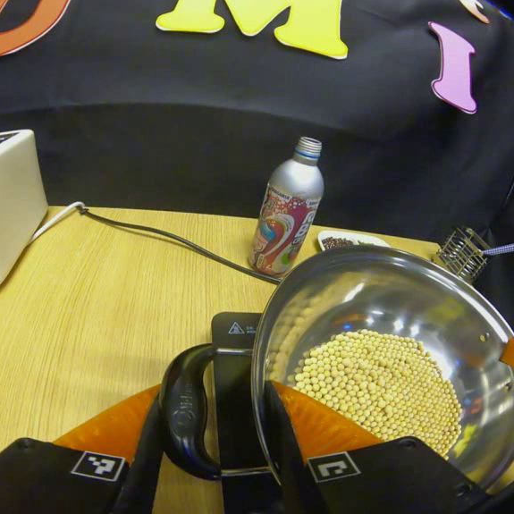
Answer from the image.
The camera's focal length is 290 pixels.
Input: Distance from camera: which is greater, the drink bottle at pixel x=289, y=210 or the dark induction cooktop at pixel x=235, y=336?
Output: the drink bottle
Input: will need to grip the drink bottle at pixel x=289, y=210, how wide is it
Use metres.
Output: 0.056 metres
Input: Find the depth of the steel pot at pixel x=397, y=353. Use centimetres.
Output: 21.5 centimetres
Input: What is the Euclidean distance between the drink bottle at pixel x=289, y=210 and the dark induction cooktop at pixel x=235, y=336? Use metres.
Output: 0.151 metres
